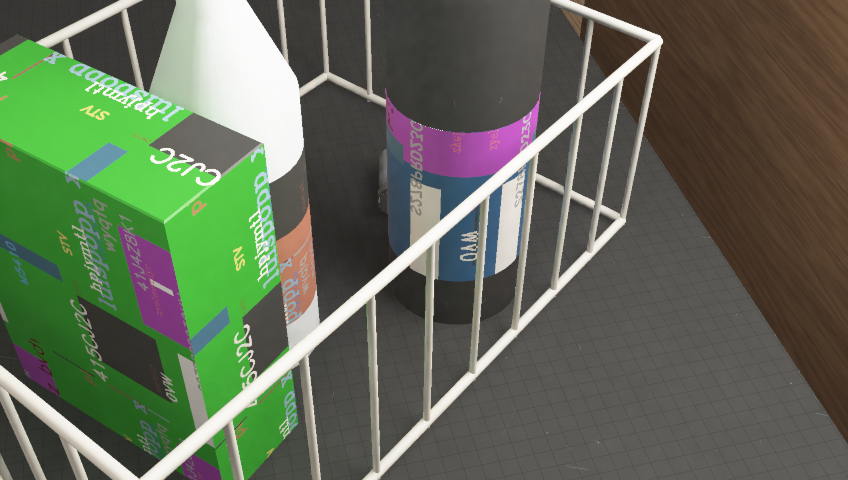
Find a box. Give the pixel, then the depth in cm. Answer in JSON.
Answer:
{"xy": [139, 260], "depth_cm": 43.8}

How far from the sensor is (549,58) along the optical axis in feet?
2.86

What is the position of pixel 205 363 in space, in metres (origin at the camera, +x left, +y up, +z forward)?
(0.103, -0.058, 0.476)

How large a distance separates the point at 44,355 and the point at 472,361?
247 millimetres

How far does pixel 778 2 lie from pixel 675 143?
10.64 inches

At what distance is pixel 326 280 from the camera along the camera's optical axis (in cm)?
67.5

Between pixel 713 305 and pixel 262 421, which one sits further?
pixel 713 305

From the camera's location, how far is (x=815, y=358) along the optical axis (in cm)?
93.3

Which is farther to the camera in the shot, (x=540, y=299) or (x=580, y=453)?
(x=540, y=299)

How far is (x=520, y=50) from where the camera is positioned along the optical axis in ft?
1.69

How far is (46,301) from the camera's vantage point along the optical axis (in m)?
0.53

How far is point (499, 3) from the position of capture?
1.605 ft

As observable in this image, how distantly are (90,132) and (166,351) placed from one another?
109mm

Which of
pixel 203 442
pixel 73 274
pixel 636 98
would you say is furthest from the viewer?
pixel 636 98

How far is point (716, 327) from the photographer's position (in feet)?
2.13

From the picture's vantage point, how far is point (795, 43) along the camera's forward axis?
884mm

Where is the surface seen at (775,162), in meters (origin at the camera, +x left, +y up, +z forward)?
(-0.331, 0.073, 0.947)

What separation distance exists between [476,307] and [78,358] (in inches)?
8.68
